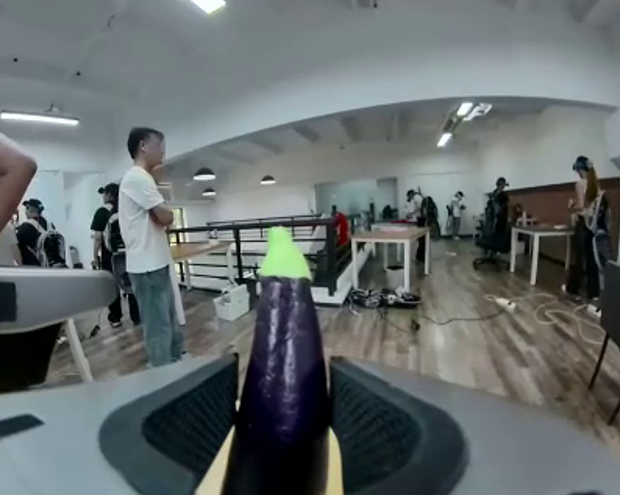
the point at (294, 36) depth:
2.38 metres
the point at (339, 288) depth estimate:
3.11 metres
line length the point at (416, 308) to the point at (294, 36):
3.62 metres
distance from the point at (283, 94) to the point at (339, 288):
2.58 metres
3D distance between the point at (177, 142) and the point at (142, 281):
2.91 metres
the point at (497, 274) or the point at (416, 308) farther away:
the point at (497, 274)
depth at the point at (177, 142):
3.26 metres
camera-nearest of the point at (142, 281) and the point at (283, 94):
the point at (142, 281)
